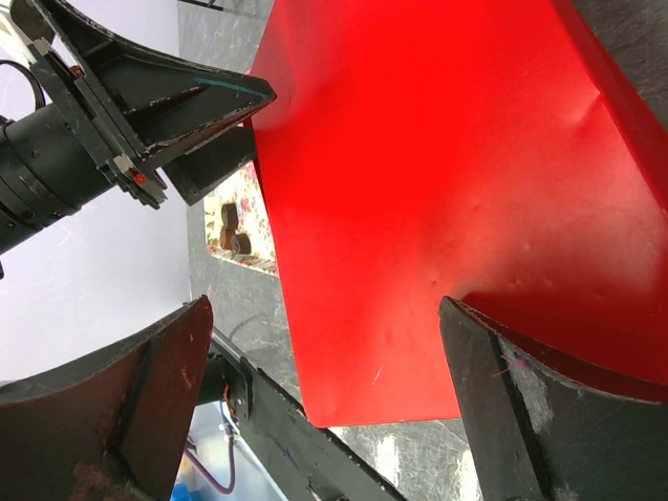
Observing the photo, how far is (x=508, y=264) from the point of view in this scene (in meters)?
0.133

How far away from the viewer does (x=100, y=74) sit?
0.206 m

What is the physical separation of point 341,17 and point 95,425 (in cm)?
19.1

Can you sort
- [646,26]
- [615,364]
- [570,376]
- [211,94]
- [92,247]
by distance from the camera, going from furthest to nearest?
1. [92,247]
2. [211,94]
3. [646,26]
4. [615,364]
5. [570,376]

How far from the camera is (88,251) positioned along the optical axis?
762 mm

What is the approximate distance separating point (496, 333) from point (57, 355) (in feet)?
2.865

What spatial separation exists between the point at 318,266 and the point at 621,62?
0.523ft

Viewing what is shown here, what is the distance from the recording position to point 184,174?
294 millimetres

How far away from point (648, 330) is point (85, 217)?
0.846 m

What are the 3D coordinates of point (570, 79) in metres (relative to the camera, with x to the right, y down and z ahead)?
(0.066, -0.048, 0.114)

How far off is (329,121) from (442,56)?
76 millimetres

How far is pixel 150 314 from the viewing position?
0.866 m

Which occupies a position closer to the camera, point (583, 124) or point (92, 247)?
point (583, 124)

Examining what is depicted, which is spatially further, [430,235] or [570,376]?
[430,235]

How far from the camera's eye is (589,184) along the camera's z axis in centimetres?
11.1

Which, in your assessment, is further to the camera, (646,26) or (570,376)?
(646,26)

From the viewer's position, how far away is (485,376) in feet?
0.359

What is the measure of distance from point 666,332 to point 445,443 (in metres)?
0.182

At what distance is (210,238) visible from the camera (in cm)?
59.2

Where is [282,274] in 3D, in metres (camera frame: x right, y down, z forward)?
(-0.032, 0.015, 0.259)

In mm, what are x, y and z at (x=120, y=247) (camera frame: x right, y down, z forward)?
(-416, -5, 790)

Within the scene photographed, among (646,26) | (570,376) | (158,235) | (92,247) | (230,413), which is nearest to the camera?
(570,376)

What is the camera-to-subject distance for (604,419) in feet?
0.204
